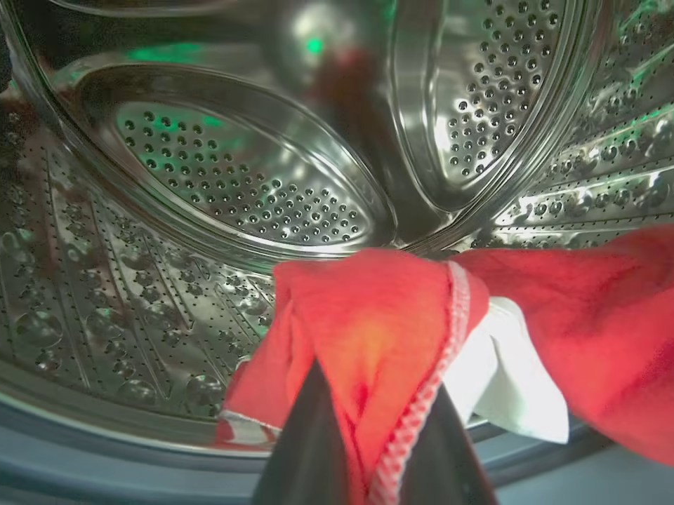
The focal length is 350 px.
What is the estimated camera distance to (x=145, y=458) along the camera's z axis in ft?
0.604

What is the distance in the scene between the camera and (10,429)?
0.502ft

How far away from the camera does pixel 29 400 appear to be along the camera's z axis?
0.567 feet

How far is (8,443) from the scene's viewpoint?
149mm

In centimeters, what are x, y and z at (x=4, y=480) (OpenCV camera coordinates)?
(-13.1, 9.0, 13.9)

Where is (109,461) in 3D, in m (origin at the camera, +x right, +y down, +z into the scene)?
(-0.110, 0.101, 0.173)

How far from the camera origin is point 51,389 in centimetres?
18.6

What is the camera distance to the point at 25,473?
14.6cm

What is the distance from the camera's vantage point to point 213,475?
0.193m

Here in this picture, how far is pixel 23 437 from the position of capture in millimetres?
155

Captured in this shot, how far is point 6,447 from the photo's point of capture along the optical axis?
0.482 feet
